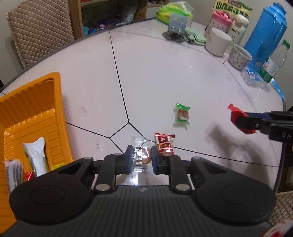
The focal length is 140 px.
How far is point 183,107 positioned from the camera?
0.25 metres

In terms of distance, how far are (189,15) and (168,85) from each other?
1.389ft

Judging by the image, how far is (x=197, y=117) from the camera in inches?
10.45

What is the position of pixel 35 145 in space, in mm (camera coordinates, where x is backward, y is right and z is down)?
(-180, -188, 53)

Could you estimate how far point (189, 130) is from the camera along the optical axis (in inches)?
9.76

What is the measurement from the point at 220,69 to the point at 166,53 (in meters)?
0.18

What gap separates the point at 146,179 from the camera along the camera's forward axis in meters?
0.20

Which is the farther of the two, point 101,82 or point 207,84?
point 207,84

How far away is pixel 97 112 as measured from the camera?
9.68 inches

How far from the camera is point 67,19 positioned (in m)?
0.65

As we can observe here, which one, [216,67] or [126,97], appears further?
[216,67]

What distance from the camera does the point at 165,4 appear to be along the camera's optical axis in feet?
3.20

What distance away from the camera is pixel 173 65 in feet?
1.14

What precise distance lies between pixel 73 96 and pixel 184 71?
278 millimetres

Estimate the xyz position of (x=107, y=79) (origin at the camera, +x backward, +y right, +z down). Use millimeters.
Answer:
(-292, -79, -81)

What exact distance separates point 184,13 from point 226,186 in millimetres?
613

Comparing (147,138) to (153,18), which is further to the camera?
(153,18)
